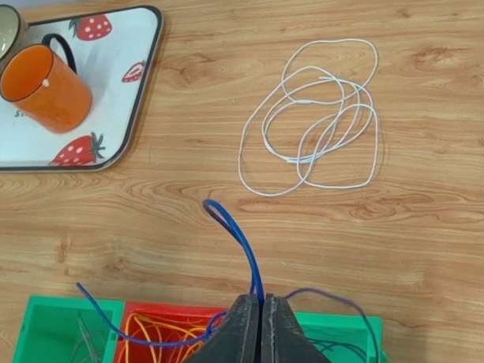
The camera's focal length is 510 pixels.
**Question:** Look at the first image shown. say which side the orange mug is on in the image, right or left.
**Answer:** left

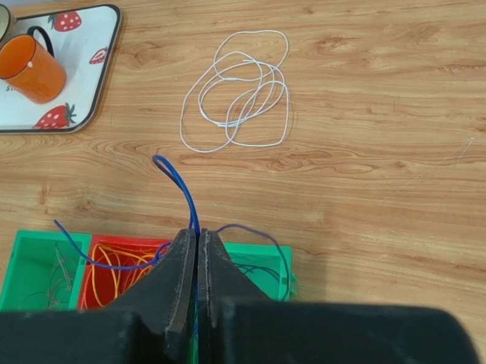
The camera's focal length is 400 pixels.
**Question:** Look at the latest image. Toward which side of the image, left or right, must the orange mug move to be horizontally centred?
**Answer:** right

